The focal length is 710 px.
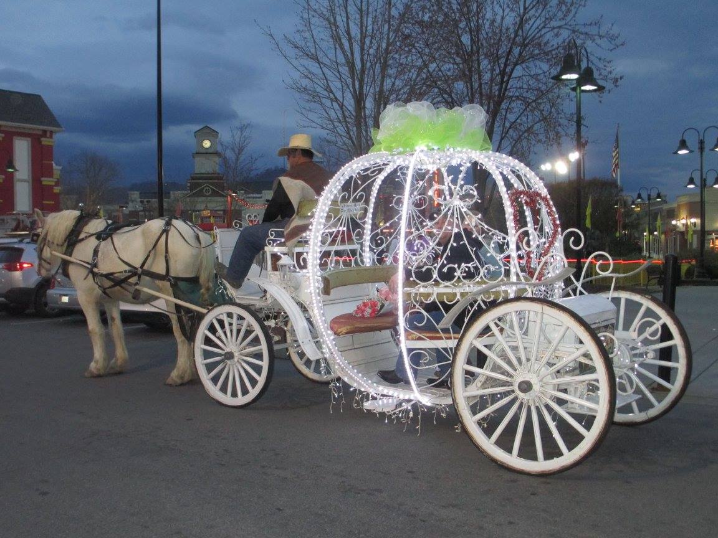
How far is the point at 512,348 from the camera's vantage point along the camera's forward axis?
507cm

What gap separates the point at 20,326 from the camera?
1284 centimetres

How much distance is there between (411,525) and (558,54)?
12.1 meters

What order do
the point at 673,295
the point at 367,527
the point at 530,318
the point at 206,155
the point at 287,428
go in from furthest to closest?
the point at 206,155 → the point at 673,295 → the point at 287,428 → the point at 530,318 → the point at 367,527

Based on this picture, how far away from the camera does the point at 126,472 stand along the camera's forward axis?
4.83 metres

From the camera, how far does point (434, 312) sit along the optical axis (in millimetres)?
5918

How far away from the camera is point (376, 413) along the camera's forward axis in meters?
6.34

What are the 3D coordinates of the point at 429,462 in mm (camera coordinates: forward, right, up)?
(5027, 503, -1377)

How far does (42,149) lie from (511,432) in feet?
124

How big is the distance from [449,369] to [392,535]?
2253mm

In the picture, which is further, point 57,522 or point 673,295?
point 673,295

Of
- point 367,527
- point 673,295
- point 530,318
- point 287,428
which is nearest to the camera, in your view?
point 367,527

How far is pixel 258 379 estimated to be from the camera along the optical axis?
253 inches

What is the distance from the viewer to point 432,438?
18.5ft

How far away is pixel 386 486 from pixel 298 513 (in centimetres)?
68

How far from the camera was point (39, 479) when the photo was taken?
4.72m

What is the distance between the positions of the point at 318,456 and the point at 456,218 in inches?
88.8

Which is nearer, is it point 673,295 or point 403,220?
point 403,220

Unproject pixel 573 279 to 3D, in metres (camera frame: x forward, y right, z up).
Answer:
(5.80, 1.76, -0.08)

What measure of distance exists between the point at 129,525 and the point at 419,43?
1170cm

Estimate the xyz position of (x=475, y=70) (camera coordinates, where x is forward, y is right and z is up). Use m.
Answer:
(13.78, 2.28, 3.88)

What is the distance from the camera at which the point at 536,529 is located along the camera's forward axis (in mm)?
3877

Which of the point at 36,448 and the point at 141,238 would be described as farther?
the point at 141,238
